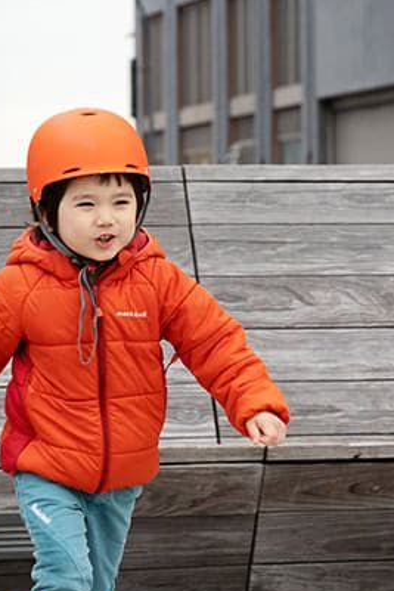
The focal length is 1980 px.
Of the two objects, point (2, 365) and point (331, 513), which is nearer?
point (2, 365)

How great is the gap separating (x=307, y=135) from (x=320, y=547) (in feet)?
136

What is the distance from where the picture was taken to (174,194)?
788 centimetres

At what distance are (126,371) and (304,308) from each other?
2678 mm

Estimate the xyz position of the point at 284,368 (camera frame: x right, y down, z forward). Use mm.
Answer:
(304, 255, 6916)

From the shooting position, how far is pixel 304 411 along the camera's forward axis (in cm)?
675

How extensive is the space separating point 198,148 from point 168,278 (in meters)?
50.3

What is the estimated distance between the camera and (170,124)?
56.3 meters

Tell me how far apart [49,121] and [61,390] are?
0.63 metres

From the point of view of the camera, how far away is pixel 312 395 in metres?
6.82

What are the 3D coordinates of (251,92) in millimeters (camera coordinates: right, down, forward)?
(1407, -5228, 51084)

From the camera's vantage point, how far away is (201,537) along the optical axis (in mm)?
6207

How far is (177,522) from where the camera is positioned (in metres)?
6.16

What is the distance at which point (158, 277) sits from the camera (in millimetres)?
4657

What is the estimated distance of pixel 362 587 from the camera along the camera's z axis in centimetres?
637

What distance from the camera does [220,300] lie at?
7183 mm

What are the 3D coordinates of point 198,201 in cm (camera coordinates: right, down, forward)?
(1, -37, 784)

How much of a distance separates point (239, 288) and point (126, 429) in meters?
2.74

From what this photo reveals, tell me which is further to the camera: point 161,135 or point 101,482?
point 161,135

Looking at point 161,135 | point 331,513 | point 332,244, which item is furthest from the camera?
point 161,135

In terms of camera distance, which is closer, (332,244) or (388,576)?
(388,576)

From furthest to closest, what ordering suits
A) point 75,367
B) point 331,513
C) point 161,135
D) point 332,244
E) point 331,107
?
point 161,135 > point 331,107 > point 332,244 > point 331,513 > point 75,367

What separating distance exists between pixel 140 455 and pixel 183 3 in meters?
51.4
